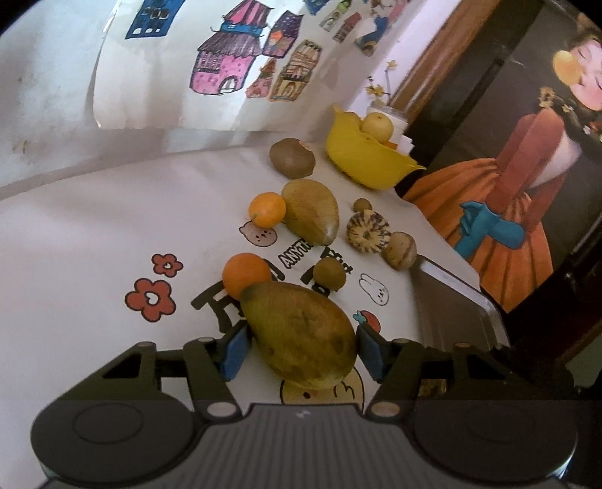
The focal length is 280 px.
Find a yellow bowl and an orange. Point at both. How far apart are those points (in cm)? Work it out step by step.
Yellow bowl: pixel (369, 161), depth ≈ 46.4 cm
Orange: pixel (246, 273), depth ≈ 17.6 cm
Difference across the image ≈ 24.0 cm
Depth difference = 46.4 - 17.6 = 28.8 cm
Distance = √(difference across the image² + depth difference²) = √(24.0² + 28.8²) = 37.5 cm
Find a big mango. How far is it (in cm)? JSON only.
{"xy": [301, 335], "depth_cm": 13.1}
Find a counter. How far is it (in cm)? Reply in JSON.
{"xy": [74, 263], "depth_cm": 12.9}
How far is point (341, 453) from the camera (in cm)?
4.5
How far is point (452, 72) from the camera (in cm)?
60.8
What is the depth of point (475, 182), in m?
0.724
